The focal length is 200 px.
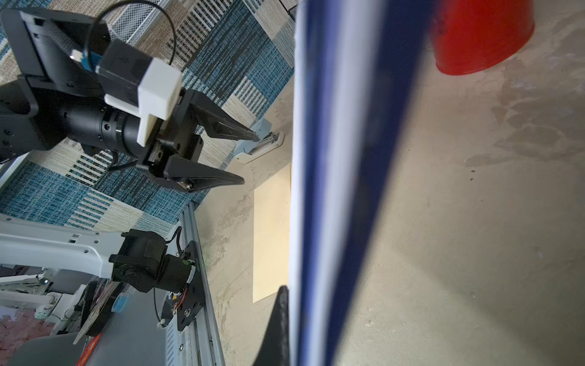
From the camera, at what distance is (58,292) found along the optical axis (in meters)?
1.00

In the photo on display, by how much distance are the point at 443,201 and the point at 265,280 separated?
25.7cm

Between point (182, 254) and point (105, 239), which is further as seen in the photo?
point (182, 254)

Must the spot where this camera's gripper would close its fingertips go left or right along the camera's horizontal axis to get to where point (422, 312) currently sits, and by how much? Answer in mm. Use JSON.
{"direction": "right", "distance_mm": 116}

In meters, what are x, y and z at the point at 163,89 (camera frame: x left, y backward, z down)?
(0.098, -0.160, -0.067)

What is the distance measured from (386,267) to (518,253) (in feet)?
0.33

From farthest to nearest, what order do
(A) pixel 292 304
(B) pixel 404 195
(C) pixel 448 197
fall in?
(B) pixel 404 195, (C) pixel 448 197, (A) pixel 292 304

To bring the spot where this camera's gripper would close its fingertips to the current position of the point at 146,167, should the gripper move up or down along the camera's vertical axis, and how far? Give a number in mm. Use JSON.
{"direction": "up", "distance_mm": 64}

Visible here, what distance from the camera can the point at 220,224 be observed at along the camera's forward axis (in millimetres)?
509

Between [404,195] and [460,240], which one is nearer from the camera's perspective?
[460,240]

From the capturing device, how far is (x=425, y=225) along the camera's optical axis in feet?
0.69

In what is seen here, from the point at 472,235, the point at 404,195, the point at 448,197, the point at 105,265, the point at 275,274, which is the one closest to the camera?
the point at 472,235

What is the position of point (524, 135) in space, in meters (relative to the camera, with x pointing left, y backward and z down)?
(-0.223, -0.194, -0.040)

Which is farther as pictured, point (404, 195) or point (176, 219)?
point (176, 219)

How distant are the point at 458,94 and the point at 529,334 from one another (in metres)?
0.24

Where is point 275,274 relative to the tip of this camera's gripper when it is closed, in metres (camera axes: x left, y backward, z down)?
(0.021, -0.216, 0.080)

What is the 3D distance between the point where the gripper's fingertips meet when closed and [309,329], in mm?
37

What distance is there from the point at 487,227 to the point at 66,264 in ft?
1.93

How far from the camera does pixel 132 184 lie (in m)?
0.65

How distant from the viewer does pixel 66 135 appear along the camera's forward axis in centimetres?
24.0

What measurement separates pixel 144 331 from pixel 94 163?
44.9 cm

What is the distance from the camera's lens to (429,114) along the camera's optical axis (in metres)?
0.27

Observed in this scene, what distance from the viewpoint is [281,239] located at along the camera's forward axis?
339 millimetres

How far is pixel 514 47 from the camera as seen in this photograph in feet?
0.77

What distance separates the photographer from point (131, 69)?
0.15 metres

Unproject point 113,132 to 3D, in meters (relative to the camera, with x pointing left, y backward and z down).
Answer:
(0.201, -0.234, -0.052)

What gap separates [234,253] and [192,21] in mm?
612
